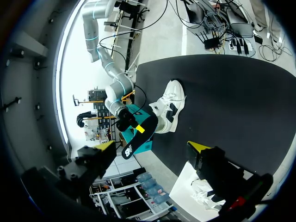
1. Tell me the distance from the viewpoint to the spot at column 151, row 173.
approx. 2.33 meters
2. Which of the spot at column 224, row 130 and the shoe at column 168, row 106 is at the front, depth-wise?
the spot at column 224, row 130
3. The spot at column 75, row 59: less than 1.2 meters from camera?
no
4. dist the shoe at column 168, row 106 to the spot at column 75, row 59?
approx. 3.39 meters
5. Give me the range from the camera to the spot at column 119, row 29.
approx. 2.32 meters
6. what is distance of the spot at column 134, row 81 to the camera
approx. 2.85 meters
